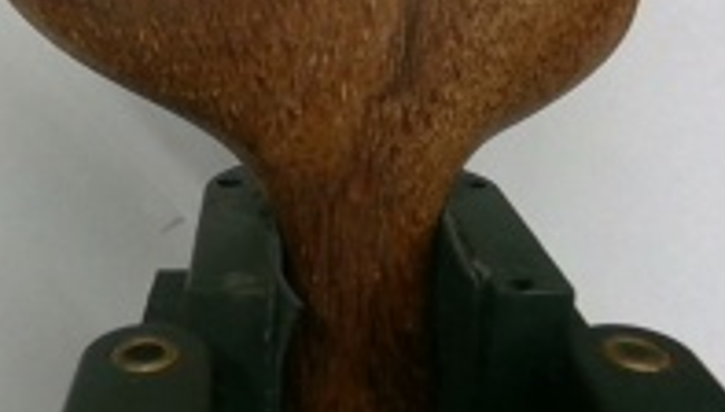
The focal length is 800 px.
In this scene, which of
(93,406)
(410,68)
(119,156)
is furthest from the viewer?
(119,156)

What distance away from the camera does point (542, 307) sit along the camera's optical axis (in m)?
0.07

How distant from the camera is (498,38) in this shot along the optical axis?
0.08 m

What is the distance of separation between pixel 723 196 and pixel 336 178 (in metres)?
0.16

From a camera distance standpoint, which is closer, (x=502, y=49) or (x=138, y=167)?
(x=502, y=49)

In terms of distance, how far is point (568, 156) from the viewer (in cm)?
20.2

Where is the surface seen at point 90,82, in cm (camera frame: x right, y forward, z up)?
(-6.1, 17.2, 2.7)

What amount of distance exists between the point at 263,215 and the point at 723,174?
0.530ft

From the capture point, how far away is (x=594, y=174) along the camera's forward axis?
202 mm

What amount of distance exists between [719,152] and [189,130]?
13.6cm

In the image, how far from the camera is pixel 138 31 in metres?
0.08

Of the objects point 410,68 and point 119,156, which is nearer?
point 410,68

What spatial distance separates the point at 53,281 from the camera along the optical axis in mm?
156

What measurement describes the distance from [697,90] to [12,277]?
17.7cm

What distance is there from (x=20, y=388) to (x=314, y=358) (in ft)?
0.30

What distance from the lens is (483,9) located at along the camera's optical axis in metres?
0.08

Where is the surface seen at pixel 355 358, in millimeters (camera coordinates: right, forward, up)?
(-1, 82, -15)

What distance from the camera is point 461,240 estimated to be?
8.2 cm

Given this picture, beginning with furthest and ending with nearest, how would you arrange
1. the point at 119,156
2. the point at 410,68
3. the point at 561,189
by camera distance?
the point at 561,189 → the point at 119,156 → the point at 410,68

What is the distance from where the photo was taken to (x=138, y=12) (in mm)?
76

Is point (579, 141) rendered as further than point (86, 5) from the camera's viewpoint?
Yes

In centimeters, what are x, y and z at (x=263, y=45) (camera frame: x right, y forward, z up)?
(-1.0, 7.8, 1.6)
